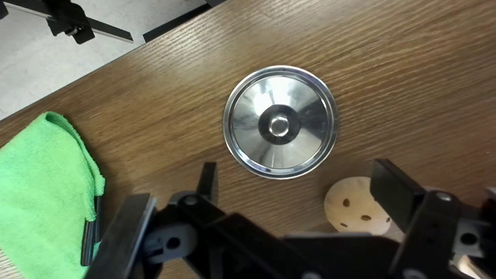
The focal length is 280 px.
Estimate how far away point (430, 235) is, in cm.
8.7
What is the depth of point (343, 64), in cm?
23.0
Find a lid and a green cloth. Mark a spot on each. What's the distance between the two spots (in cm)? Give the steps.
Lid: at (279, 123), depth ≈ 24.4 cm
Green cloth: at (52, 180), depth ≈ 27.7 cm
Gap across the image ≈ 22.4 cm
Depth gap = 27.7 - 24.4 = 3.3 cm
Distance = √(gap across the image² + depth gap²) = √(22.4² + 3.3²) = 22.6 cm
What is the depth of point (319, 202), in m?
0.258
